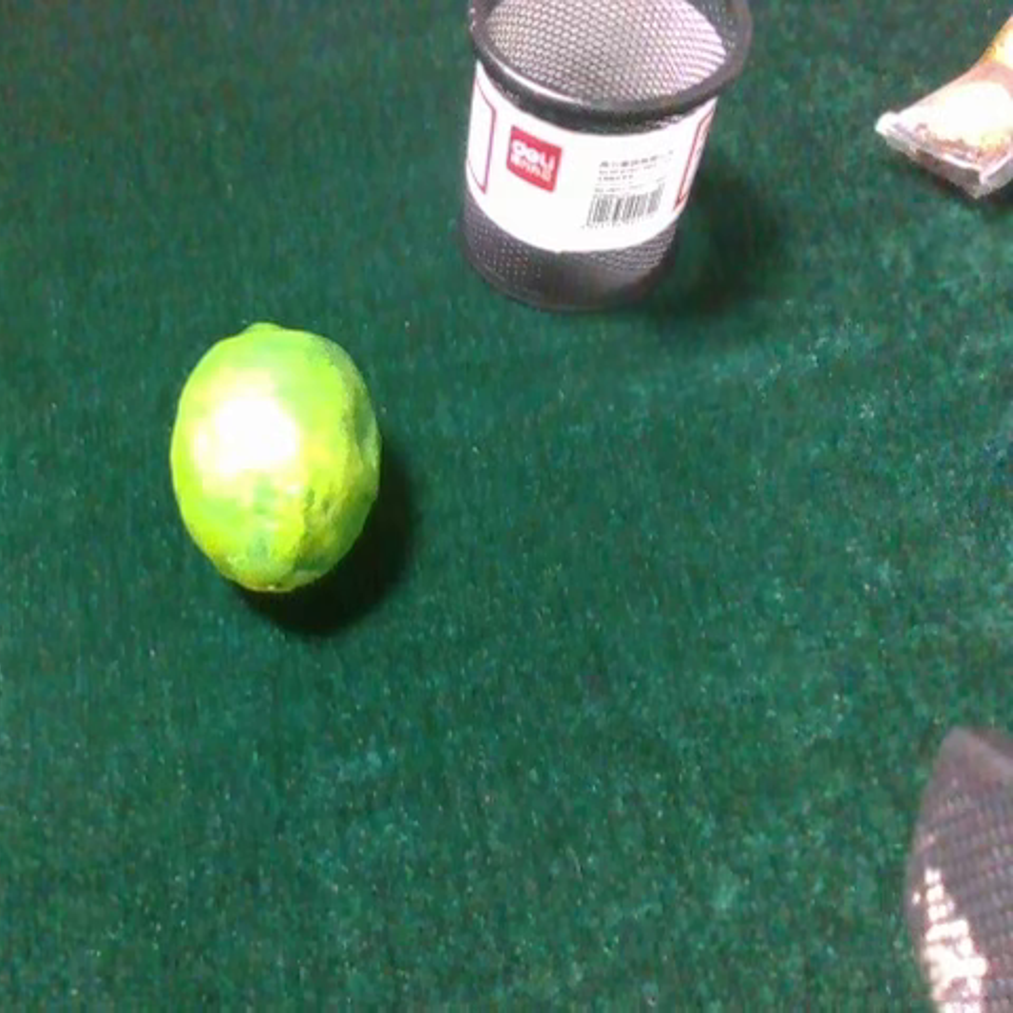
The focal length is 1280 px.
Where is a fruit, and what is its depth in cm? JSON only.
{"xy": [275, 456], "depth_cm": 36.0}
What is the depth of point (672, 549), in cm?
41.4
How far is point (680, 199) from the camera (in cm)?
44.7
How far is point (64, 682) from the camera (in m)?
0.388
